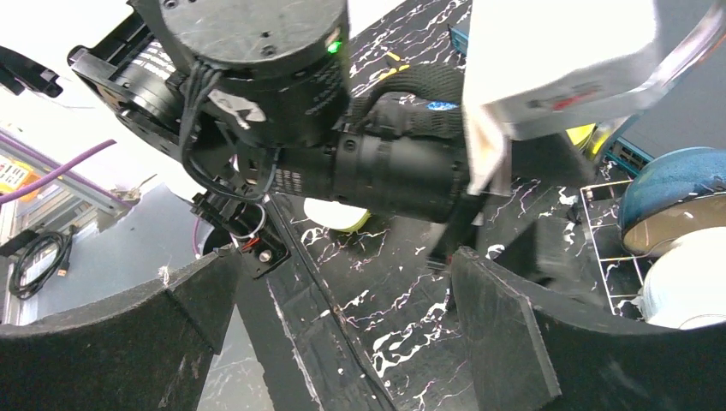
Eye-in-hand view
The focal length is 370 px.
[request] Is the target, the bowl at (674, 199), left or right of where the fingers are?
[reply] Right
